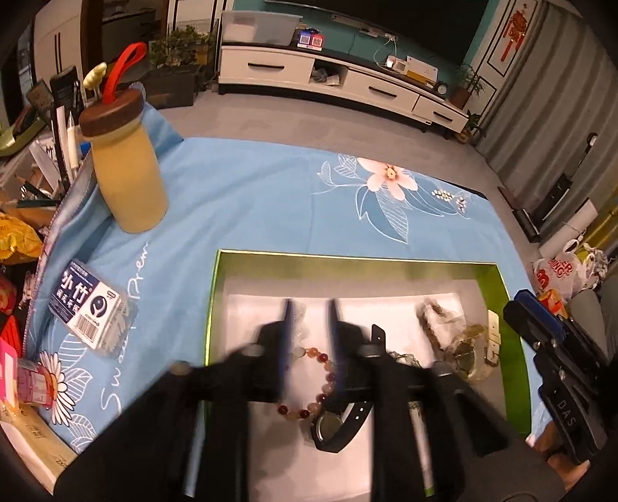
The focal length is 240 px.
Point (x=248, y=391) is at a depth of 0.061 meters.
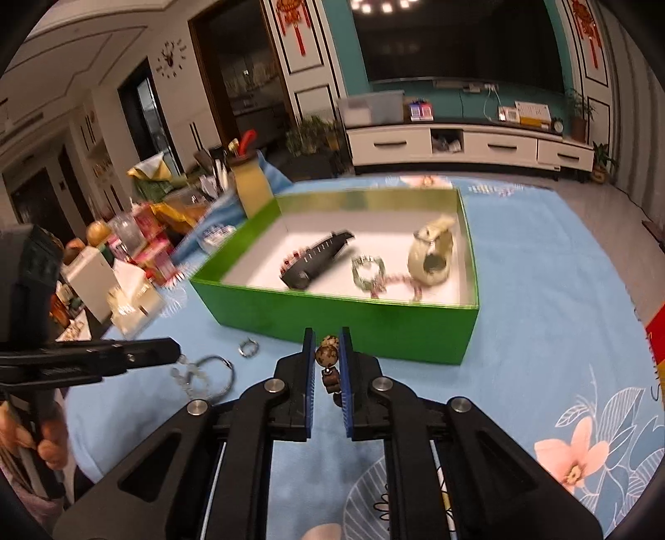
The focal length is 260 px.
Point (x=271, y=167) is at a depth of 0.563 meters.
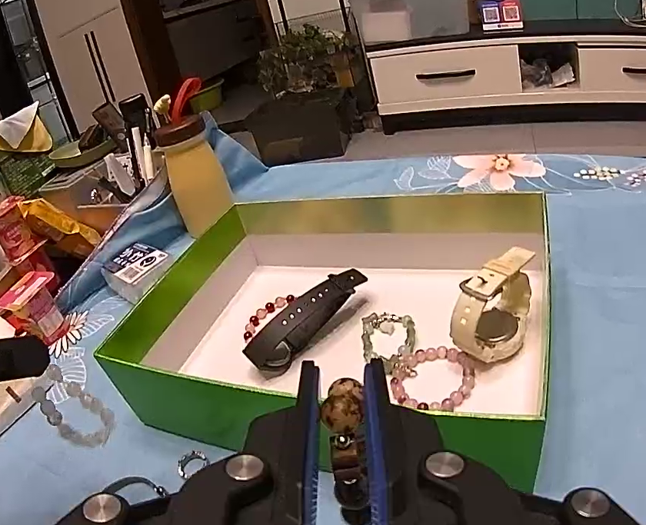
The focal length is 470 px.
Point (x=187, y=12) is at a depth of 2.945 meters.
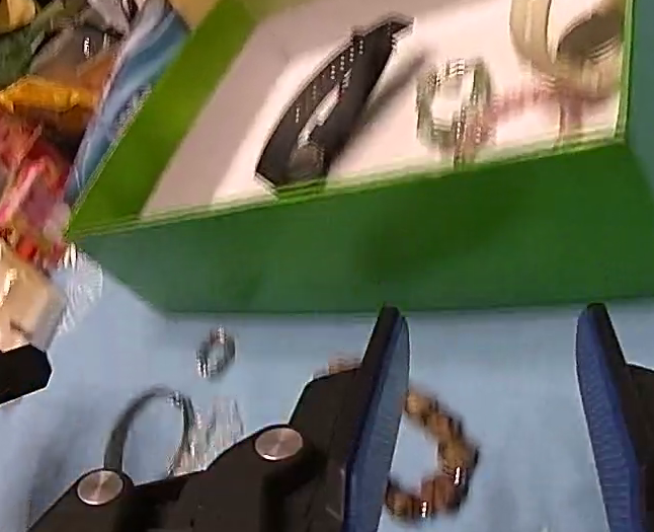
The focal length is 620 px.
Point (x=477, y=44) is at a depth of 0.298 meters.
